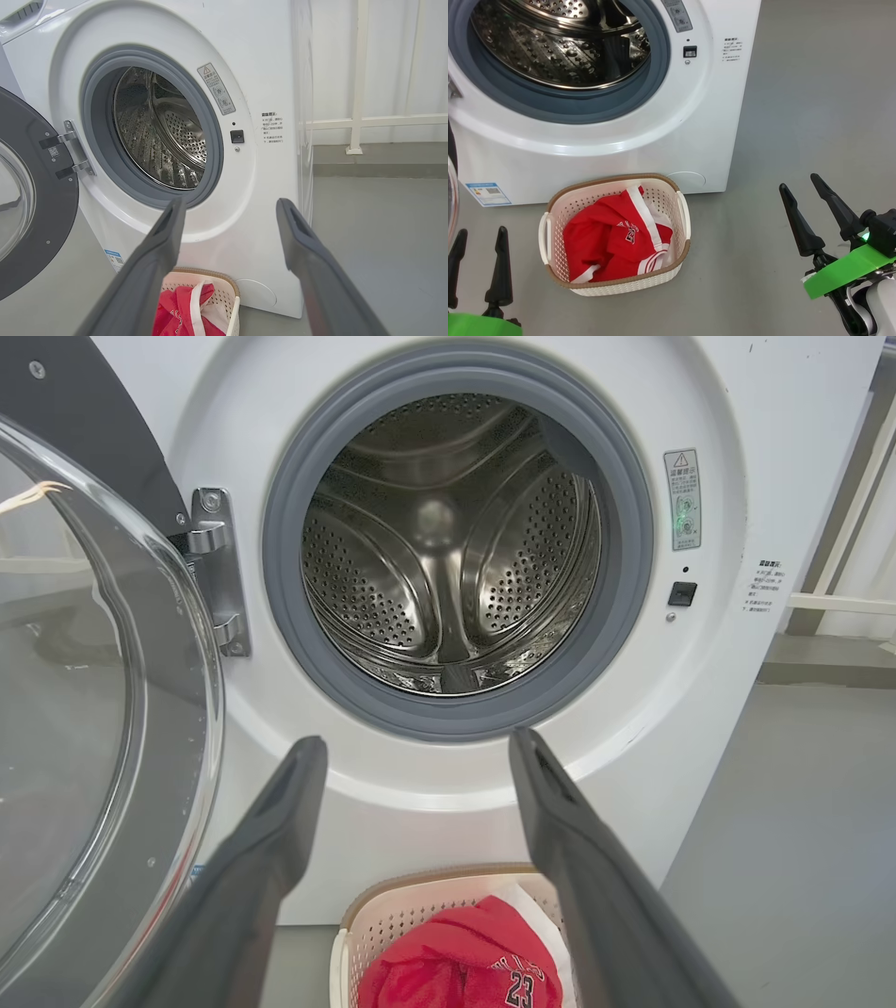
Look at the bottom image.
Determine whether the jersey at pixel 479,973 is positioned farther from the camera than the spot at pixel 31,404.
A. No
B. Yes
B. Yes
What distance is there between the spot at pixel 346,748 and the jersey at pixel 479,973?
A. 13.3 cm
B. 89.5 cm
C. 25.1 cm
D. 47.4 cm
C. 25.1 cm
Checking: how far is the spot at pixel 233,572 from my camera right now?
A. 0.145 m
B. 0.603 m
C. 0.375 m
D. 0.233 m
C. 0.375 m
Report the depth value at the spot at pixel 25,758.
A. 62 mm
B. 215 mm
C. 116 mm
B. 215 mm
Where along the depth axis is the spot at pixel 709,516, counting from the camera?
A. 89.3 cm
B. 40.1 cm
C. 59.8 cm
B. 40.1 cm
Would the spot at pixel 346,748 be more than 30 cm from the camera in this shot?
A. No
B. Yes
B. Yes
